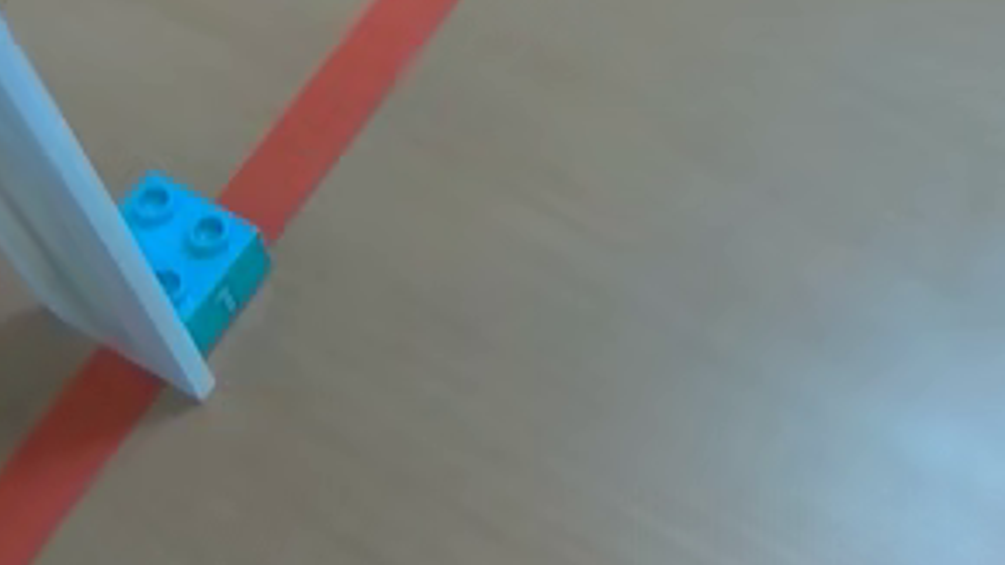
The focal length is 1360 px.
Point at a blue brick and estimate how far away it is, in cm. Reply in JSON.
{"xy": [213, 261], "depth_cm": 31.9}
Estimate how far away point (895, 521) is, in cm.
31.8
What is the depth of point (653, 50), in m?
0.374
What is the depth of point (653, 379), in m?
0.331
